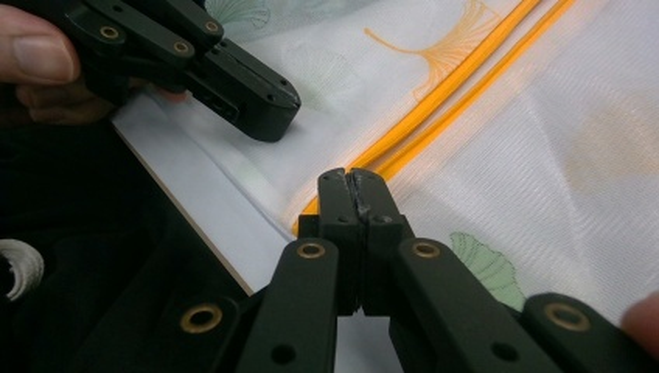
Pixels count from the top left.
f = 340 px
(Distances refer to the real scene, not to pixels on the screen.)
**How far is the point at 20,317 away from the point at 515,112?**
That's roughly 26.7 cm.

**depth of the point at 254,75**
Close to 13.0 cm.

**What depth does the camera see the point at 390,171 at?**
That's 12.6 cm.

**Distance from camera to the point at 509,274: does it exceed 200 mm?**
no

